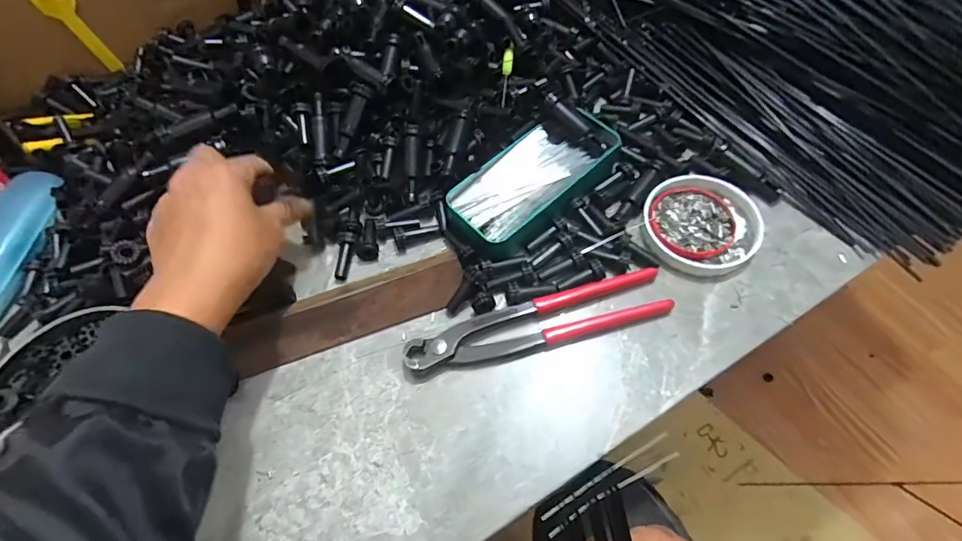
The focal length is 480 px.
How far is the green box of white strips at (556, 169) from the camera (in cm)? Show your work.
Opposite edges: (460, 242), (606, 125)
True size across the view ≈ 15.4 cm
Size in the image = √((606 − 460)² + (242 − 125)²) = 187 px
Depth = focal length × true size ÷ size in the image = 480 × 15.4 ÷ 187 = 39.5 cm
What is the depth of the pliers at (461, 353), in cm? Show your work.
Opposite edges: (411, 372), (672, 300)
True size across the view ≈ 20.1 cm
Size in the image = √((672 − 411)² + (372 − 300)²) = 271 px
Depth = focal length × true size ÷ size in the image = 480 × 20.1 ÷ 271 = 35.6 cm
